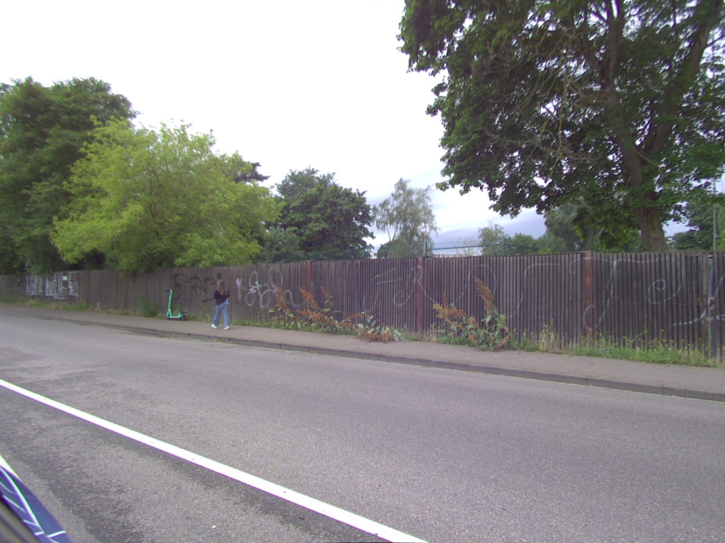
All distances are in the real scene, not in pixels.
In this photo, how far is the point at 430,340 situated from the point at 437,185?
7.65 meters

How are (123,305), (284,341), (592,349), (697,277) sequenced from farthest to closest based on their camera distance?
(123,305) → (284,341) → (592,349) → (697,277)

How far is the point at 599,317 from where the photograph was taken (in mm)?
8952

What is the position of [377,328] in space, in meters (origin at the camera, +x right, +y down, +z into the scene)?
(0.41, 1.48, 11.99)

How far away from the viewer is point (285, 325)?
13906 mm

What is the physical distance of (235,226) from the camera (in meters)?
22.4

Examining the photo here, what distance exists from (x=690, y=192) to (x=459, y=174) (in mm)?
7301

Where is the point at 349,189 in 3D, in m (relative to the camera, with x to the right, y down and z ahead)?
(-1.95, -12.06, 68.72)

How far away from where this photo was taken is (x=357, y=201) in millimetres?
67577

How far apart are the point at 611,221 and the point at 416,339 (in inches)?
503

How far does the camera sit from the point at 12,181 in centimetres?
2225

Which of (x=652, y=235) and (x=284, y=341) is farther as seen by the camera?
(x=652, y=235)

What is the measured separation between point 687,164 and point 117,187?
19.3m

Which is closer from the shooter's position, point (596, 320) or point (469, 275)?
point (596, 320)

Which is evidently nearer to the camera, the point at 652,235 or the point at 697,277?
the point at 697,277

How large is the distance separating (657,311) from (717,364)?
4.13 ft

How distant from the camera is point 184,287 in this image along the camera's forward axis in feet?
60.3

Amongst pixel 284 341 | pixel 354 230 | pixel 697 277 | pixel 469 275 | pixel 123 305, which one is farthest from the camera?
pixel 354 230

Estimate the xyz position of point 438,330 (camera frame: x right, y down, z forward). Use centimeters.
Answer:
(190, 142, 1113)

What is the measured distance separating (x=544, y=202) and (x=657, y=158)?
3793 millimetres

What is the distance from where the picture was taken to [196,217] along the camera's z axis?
1807 cm

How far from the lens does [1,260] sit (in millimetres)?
29584

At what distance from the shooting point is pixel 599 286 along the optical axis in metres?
8.97
